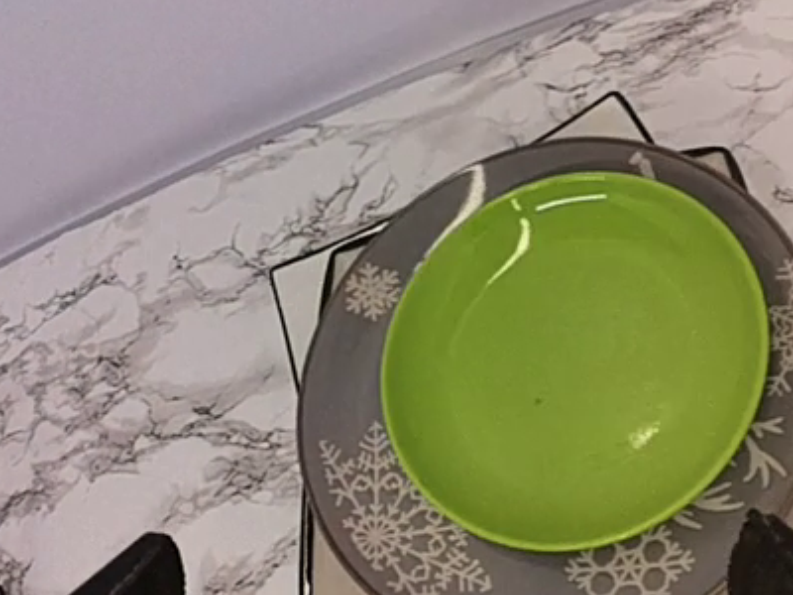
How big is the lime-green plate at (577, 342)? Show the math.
Physical size ≈ 14.9 cm
Edge pixels: (396, 452), (755, 272)
Size in the image = √((755 − 396)² + (452 − 272)²) = 402 px
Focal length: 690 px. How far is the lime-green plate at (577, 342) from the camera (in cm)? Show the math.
Distance = focal length × physical size ÷ size in the image = 690 × 14.9 ÷ 402 = 25.6 cm
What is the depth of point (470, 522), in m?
0.226
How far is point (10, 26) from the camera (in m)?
0.384
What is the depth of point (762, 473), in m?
0.201
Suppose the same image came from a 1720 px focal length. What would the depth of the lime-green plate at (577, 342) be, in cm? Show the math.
Distance = focal length × physical size ÷ size in the image = 1720 × 14.9 ÷ 402 = 63.8 cm
